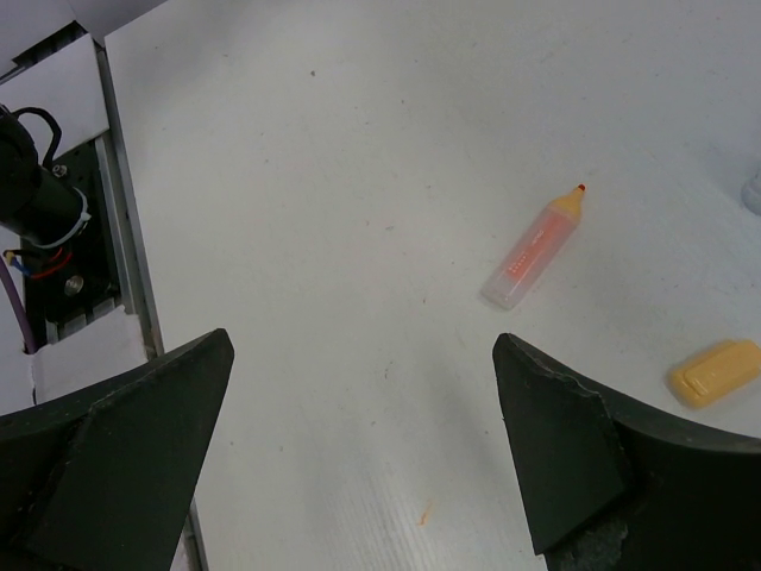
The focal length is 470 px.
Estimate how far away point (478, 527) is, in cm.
26.4
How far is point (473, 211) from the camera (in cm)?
34.4
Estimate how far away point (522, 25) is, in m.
0.402
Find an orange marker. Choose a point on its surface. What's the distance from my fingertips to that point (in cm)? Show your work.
Where the fingertips would meet: pixel (361, 344), depth ≈ 14.9 cm
Orange marker: pixel (538, 246), depth ≈ 30.7 cm
Forward = object depth − fingertip depth = 30.7 − 14.9 = 15.8 cm
Right of the fingertips ≈ 11.0 cm
Down from the fingertips ≈ -4.7 cm
Straight-line distance = √(forward² + right² + down²) = √(15.8² + 11.0² + (-4.7)²) = 19.8 cm
